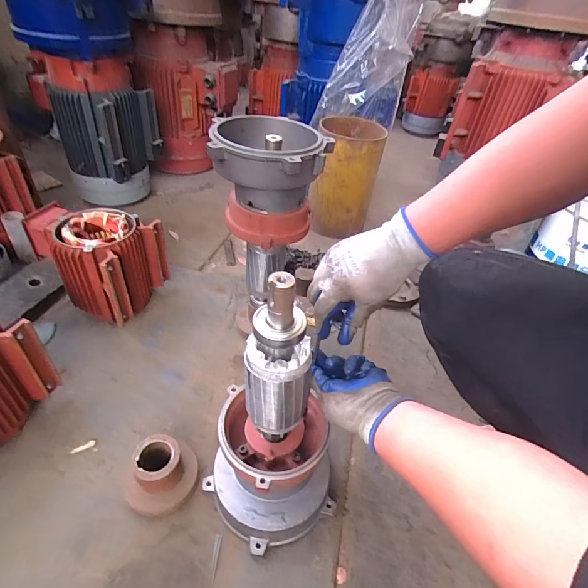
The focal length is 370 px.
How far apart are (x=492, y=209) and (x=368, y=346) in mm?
545

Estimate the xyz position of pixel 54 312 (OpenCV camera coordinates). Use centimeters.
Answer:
(-56.9, 4.4, 88.1)

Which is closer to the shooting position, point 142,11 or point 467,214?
point 467,214

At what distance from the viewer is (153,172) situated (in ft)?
4.81

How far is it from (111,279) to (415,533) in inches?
28.62

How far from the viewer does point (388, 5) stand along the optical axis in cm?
103.5

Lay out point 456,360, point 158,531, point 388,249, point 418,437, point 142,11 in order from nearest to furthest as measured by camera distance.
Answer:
point 418,437 < point 388,249 < point 456,360 < point 158,531 < point 142,11

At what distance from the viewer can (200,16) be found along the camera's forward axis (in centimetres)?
124.2

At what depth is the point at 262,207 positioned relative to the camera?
0.65 metres

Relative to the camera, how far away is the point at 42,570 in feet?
1.74

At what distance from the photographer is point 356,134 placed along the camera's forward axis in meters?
1.27

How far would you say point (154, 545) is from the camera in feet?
1.83

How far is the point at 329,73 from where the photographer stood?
48.66 inches

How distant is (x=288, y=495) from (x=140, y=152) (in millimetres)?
1178

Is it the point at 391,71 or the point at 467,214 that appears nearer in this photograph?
the point at 467,214

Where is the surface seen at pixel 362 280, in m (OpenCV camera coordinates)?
(0.078, -0.015, 0.422)

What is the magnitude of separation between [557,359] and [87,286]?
2.794 ft

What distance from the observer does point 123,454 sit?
0.66m

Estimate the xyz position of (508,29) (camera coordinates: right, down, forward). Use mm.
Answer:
(741, -916, 1282)

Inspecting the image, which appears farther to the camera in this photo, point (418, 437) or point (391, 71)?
point (391, 71)

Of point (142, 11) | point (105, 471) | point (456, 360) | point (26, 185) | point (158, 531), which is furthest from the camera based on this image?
point (142, 11)

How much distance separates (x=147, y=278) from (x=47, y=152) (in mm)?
1108

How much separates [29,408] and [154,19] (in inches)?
47.17
